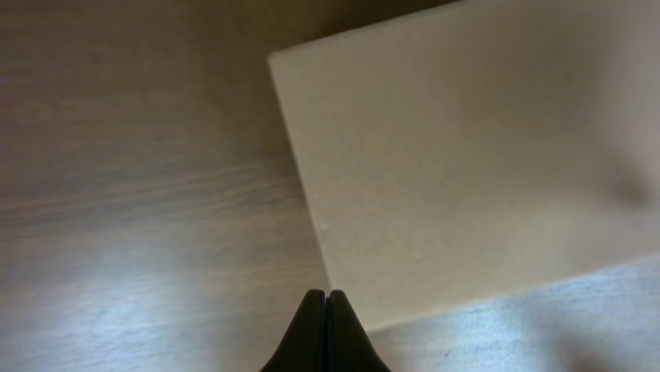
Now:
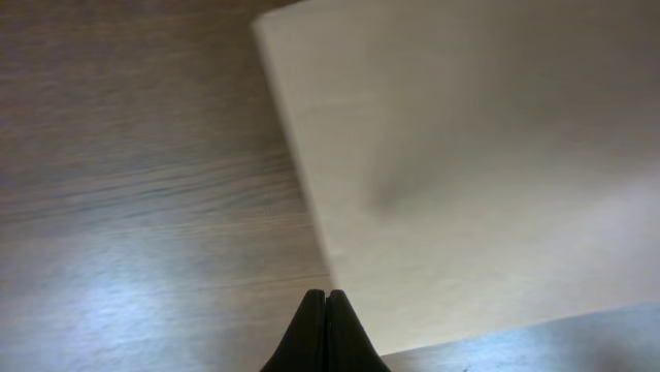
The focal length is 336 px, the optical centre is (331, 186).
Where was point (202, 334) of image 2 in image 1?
[213, 320]
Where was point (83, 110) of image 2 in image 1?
[122, 126]
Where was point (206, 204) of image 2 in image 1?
[220, 203]
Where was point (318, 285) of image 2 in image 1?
[316, 279]
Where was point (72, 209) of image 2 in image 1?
[107, 208]
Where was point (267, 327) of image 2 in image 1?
[270, 313]
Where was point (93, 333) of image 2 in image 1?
[117, 320]
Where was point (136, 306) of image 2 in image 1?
[156, 295]
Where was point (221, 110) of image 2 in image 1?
[234, 125]
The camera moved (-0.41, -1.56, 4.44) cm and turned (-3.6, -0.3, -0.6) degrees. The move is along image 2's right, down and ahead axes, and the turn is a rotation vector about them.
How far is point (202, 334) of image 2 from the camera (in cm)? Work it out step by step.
In image 1: (213, 320)
Lens distortion: small
With the camera's turn undone = (213, 320) rotated by (3.6, 0.3, 0.6) degrees = (216, 295)
Shift in y = 295 - 334 = -39 px
Pixels from centre = 295 - 186 = 109 px
Depth = (focal length * move down - pixels from centre * move ahead) / shift = (336 * (-1.56) - 109 * 4.44) / (-39) = (-524.16 - 483.96) / (-39) = -1008.12 / (-39) = 25.8 cm
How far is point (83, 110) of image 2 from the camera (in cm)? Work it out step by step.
In image 1: (122, 126)
Lens distortion: small
With the camera's turn undone = (122, 126) rotated by (3.6, 0.3, 0.6) degrees = (122, 102)
Shift in x = 122 - 83 = 39 px
Pixels from centre = 122 - 331 = -209 px
Depth = (focal length * move right - pixels from centre * move ahead) / shift = (336 * (-0.41) - (-209) * 4.44) / 39 = (-137.76 - (-927.96)) / 39 = 790.2 / 39 = 20.3 cm
